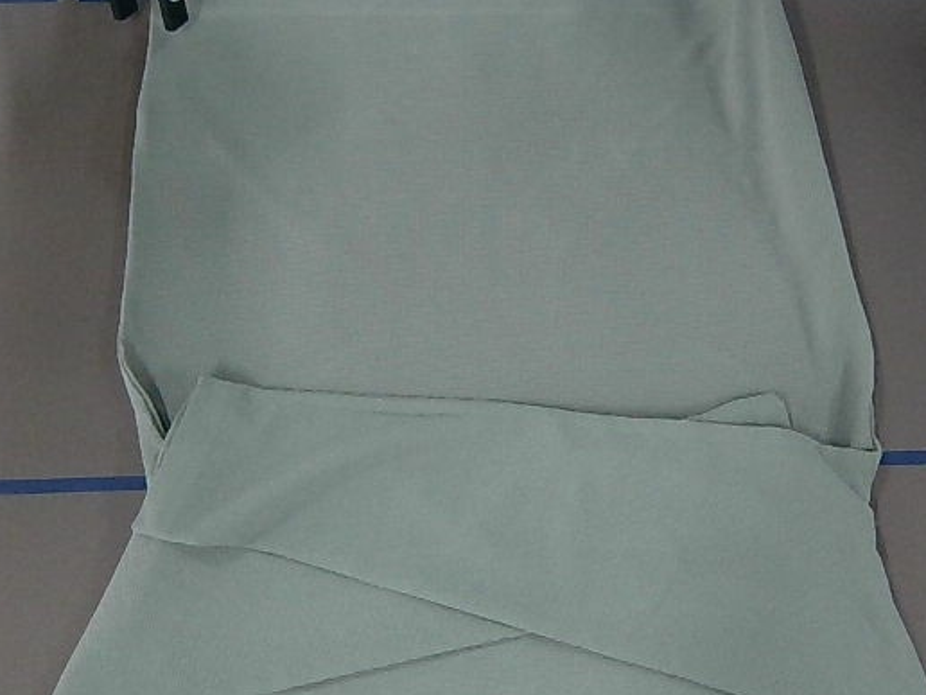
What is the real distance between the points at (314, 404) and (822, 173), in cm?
39.5
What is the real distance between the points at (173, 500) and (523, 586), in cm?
22.9
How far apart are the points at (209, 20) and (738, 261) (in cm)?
45.3
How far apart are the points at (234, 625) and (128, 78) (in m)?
0.432
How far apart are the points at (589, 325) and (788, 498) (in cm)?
18.2
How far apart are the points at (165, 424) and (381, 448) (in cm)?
14.0
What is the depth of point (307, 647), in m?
0.775
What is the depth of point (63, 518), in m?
0.808
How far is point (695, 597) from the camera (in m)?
0.798
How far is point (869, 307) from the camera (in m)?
0.884
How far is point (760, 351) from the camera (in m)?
0.874
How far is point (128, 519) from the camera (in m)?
0.804
